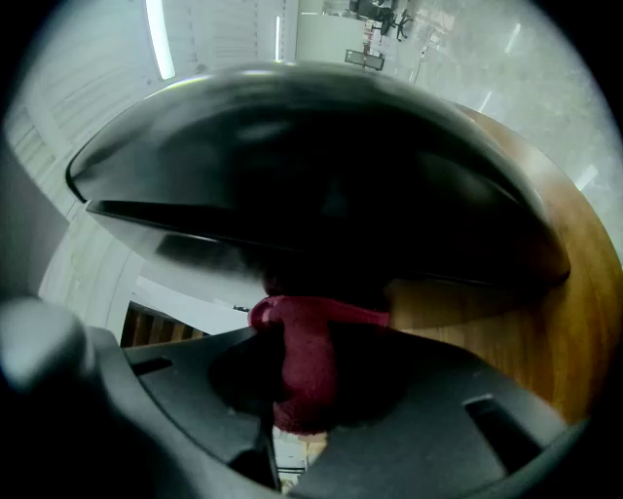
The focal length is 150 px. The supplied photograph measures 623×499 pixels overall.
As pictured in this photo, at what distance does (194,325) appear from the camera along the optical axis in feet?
2.902
